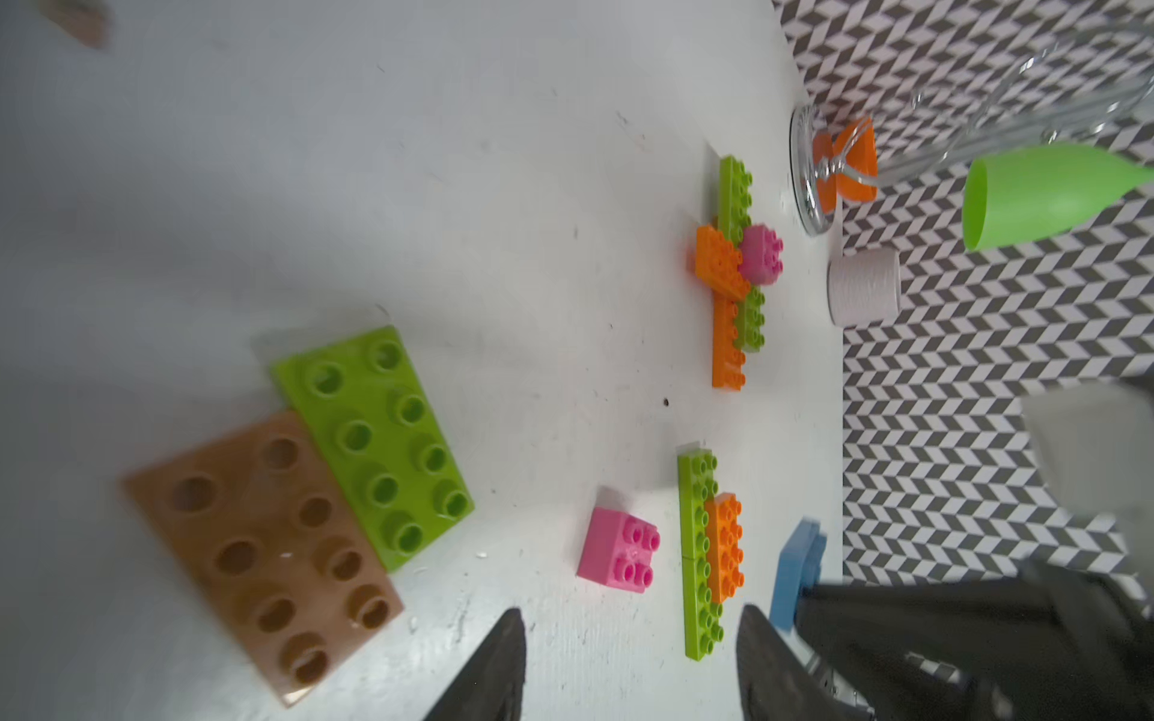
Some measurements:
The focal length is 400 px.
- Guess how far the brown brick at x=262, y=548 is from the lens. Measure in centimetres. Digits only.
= 9.6
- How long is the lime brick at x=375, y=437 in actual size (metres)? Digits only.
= 0.064
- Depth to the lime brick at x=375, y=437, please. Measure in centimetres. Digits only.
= 11.7
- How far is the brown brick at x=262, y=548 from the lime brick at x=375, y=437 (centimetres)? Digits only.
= 3.4
